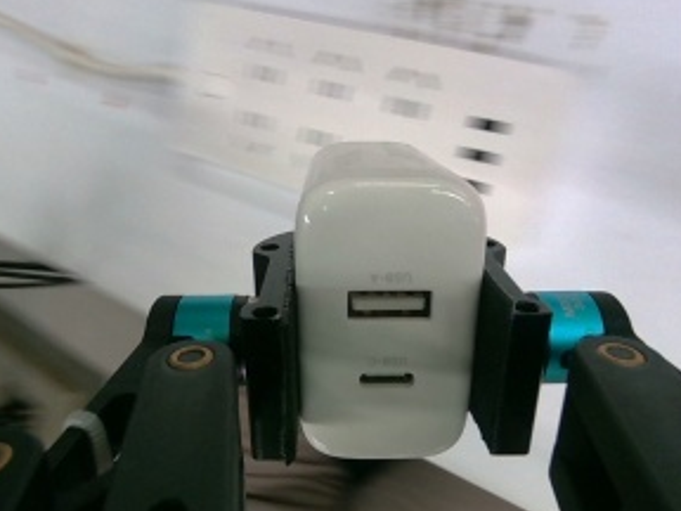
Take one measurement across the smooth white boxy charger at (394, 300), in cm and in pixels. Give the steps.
Real size ≈ 3.3 cm
Edges: (299, 300), (478, 300)
Size in pixels = 478 - 299 = 179 px
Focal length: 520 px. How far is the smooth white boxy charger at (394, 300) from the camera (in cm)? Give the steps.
Distance from the camera = focal length × real size / size in pixels = 520 × 3.3 / 179 = 9.6 cm
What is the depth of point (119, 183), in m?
0.382
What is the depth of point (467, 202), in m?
0.088
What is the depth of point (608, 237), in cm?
24.2
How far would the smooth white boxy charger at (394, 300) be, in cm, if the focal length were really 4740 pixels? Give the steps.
Distance from the camera = focal length × real size / size in pixels = 4740 × 3.3 / 179 = 87.4 cm
